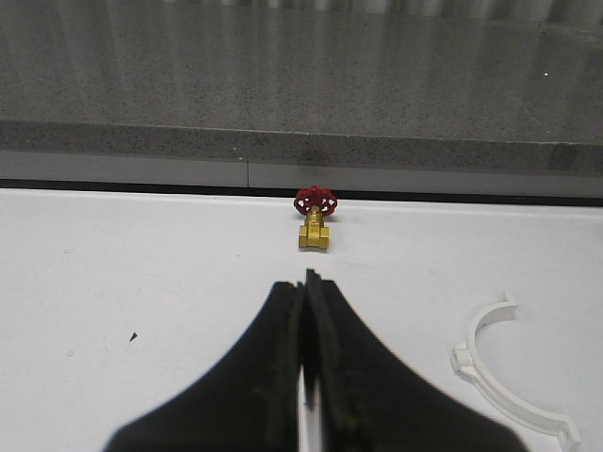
shallower of the spot at pixel x=529, y=436 and the spot at pixel x=485, y=318: The spot at pixel x=529, y=436.
shallower of the spot at pixel x=498, y=88 and the spot at pixel x=219, y=152: The spot at pixel x=219, y=152.
shallower of the spot at pixel x=509, y=222 and the spot at pixel x=397, y=294: The spot at pixel x=397, y=294.
